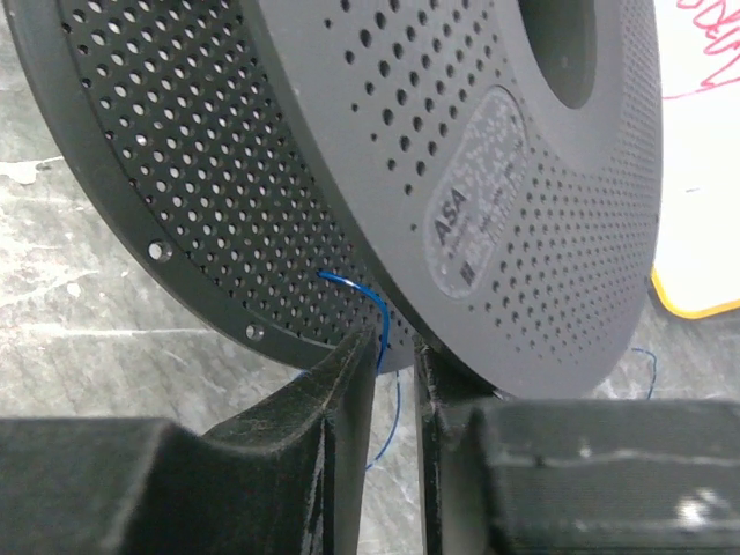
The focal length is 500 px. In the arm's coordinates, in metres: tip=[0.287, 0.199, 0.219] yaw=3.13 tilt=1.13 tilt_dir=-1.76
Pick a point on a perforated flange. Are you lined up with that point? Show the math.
Perforated flange: at (150, 86)
Spot straight below the gripper: (394, 338)
Offset right in the picture ≈ -0.066 m
Offset up in the picture ≈ 0.046 m
Picture right, in the arm's axes = (cos(yaw), sin(yaw)) = (cos(3.13), sin(3.13)) = (-1.000, 0.012)
Picture up, in the arm's axes = (-sin(yaw), cos(yaw)) = (-0.012, -1.000)
Move = offset right × picture right + offset up × picture up = -0.066 × (-1.000, 0.012) + 0.046 × (-0.012, -1.000) = (0.065, -0.047) m
Goal = tip + move = (0.287, 0.199) + (0.065, -0.047) = (0.352, 0.152) m
Length of the move = √(0.065² + (-0.047)²) = 0.080 m
Lined up (within 0.02 m)? 0.080 ≥ 0.02, so no
